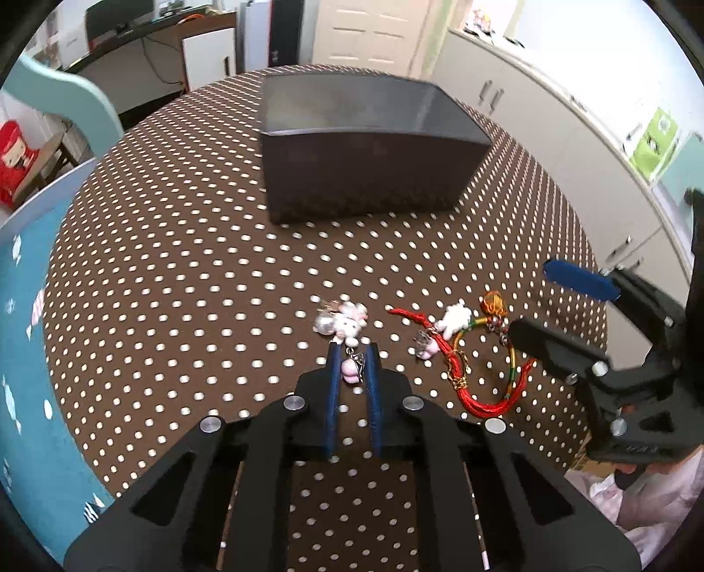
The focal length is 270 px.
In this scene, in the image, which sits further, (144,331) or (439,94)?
(439,94)

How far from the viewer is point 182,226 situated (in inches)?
6.15

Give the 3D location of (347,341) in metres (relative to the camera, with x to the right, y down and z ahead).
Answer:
(-0.002, 0.029, 0.137)

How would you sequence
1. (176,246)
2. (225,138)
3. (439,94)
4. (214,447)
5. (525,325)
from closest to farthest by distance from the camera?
(214,447), (525,325), (176,246), (439,94), (225,138)

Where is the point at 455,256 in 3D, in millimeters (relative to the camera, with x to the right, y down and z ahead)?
(72, -19, 179)

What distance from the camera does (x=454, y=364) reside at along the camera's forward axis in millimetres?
139

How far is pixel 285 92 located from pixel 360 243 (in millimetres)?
131

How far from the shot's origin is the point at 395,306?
0.15 m

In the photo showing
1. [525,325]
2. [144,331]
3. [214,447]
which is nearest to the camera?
[214,447]

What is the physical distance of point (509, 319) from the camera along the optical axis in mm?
163

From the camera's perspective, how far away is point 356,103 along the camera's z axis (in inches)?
7.35

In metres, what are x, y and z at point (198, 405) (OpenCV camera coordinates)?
(-0.078, 0.062, 0.111)

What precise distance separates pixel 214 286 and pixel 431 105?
219 millimetres

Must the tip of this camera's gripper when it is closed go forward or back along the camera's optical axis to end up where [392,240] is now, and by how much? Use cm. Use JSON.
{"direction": "forward", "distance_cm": 4.5}

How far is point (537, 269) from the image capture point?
0.19 meters

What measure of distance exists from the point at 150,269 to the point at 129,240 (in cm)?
3.8

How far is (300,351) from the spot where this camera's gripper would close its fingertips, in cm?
2.7

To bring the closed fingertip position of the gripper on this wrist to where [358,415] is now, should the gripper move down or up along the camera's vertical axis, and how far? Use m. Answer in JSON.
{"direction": "down", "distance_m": 0.031}

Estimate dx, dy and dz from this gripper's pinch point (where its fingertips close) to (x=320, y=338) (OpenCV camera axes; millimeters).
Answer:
(-17, -6, 9)

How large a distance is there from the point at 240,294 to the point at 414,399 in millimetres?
110

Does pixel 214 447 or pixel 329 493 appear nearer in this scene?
pixel 214 447

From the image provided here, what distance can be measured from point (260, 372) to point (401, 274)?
0.327ft

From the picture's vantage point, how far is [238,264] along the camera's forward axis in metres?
0.15

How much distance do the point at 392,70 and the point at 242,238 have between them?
2.37 metres

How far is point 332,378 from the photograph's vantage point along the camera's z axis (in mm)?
91

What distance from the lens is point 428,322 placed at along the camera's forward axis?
150mm

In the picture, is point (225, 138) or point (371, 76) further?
point (225, 138)
